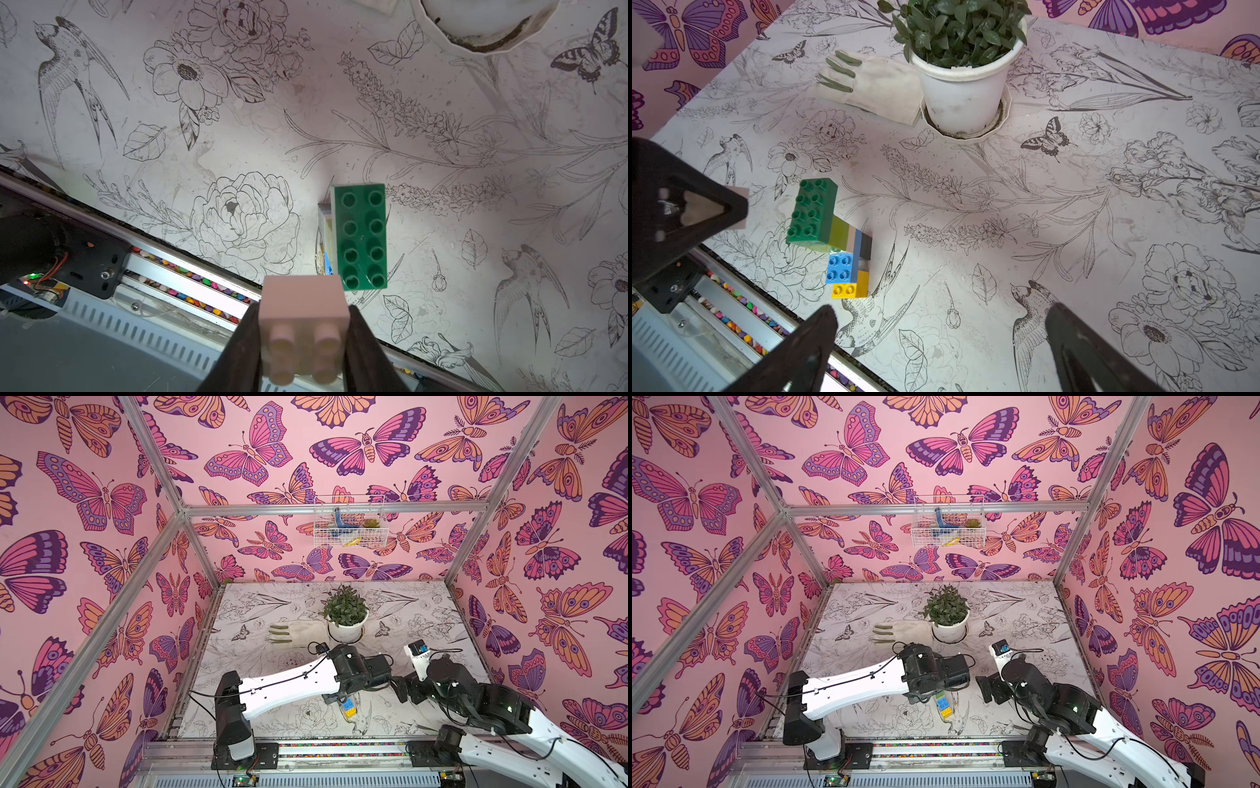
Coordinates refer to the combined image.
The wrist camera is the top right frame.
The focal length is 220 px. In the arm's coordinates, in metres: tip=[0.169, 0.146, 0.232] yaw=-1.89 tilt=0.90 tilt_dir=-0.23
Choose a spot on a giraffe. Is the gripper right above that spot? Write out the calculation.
Giraffe: pixel (836, 238)
Going straight down, the gripper lands at: (960, 307)
Error right in the picture: about -0.132 m
Error up in the picture: about 0.064 m
Picture right, in the arm's axes = (cos(yaw), sin(yaw)) = (cos(-1.89), sin(-1.89)) = (-0.314, -0.949)
Picture up, in the arm's axes = (-sin(yaw), cos(yaw)) = (0.949, -0.314)
Move = error right * picture right + error up * picture up = -0.132 * (-0.314, -0.949) + 0.064 * (0.949, -0.314) = (0.102, 0.105) m
New position = tip + move = (0.169, 0.146) + (0.102, 0.105) = (0.271, 0.251) m
Distance to move = sqrt(0.102^2 + 0.105^2) = 0.146 m
Lined up (within 0.02 m)? 0.146 >= 0.02, so no
